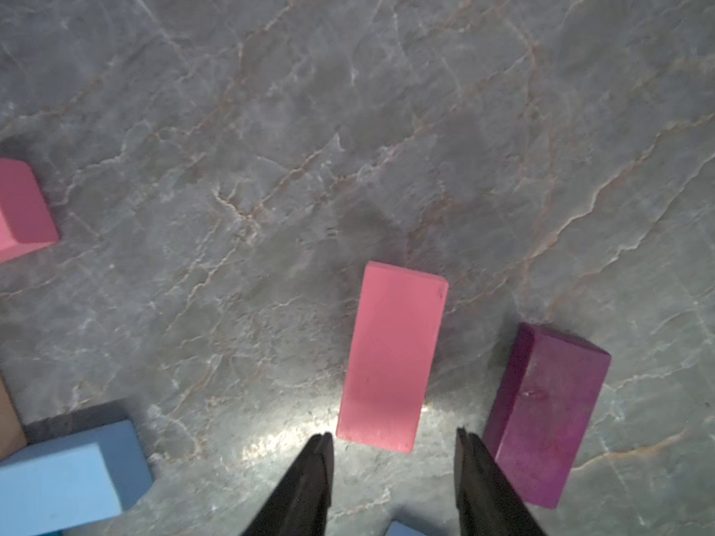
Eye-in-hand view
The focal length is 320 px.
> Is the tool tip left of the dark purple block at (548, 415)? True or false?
true
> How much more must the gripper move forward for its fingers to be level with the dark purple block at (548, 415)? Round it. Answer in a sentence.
The fingertips would come level with the dark purple block at (548, 415) after a forward move of 2 cm.
